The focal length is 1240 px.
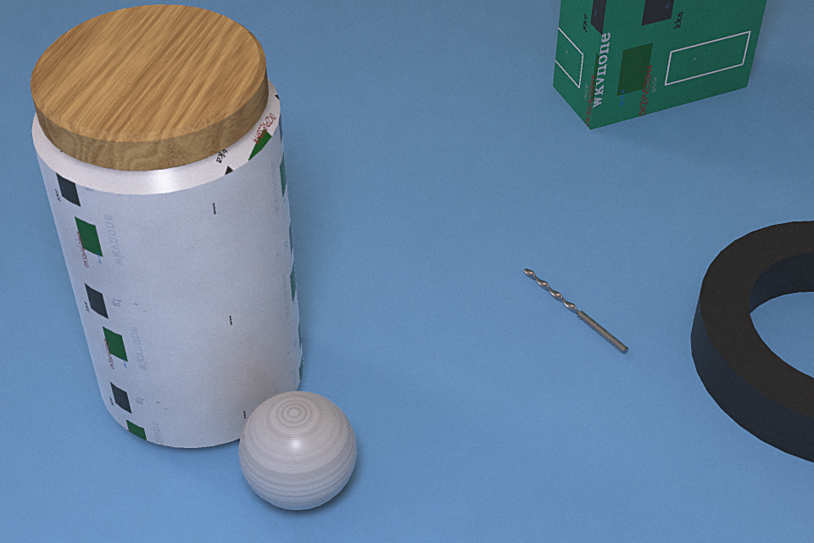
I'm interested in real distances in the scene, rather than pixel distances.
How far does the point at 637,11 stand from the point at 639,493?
0.24m

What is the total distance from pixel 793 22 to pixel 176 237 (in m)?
0.43

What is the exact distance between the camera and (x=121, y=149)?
374 millimetres

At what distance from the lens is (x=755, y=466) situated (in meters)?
0.47

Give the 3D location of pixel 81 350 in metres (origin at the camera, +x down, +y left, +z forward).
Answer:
(0.033, 0.135, 0.514)

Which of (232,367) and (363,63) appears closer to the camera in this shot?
(232,367)

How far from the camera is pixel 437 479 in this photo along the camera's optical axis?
1.532 ft

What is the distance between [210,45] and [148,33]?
0.074ft

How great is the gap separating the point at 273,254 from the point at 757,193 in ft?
0.87

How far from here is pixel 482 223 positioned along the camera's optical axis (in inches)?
22.46

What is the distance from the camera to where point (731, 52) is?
0.62 metres

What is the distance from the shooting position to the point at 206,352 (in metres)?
0.44

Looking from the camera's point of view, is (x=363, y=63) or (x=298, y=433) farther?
(x=363, y=63)

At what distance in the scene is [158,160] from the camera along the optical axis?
378 mm

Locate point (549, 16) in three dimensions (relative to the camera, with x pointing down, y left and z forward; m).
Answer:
(-0.143, -0.080, 0.695)

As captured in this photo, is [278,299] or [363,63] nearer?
[278,299]

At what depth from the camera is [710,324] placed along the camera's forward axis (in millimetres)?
491
